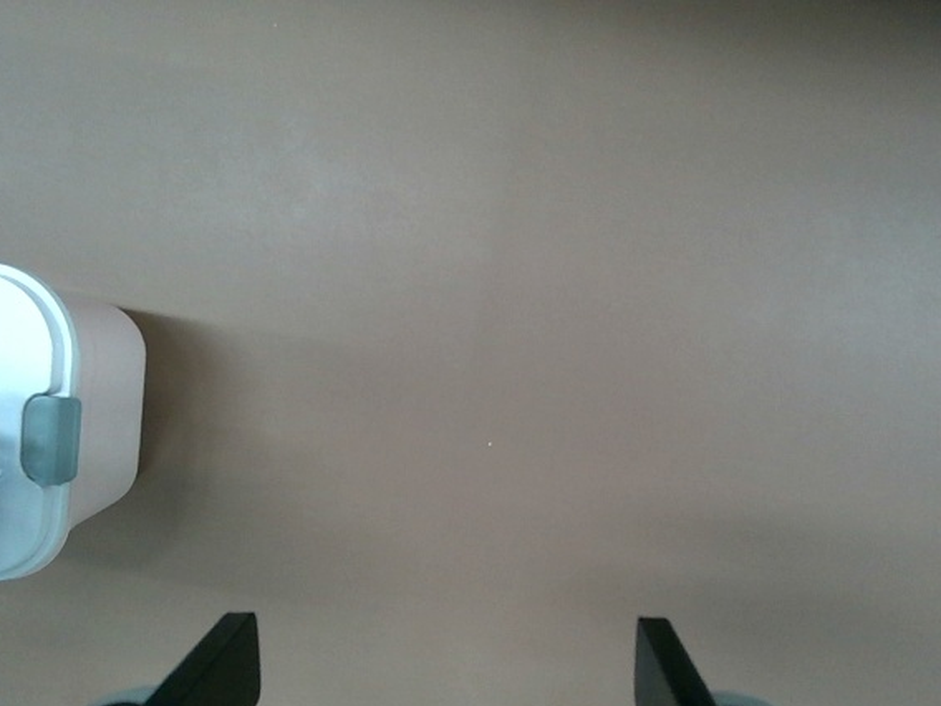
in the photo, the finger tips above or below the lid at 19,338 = below
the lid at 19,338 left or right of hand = left
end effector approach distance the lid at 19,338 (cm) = 29.0
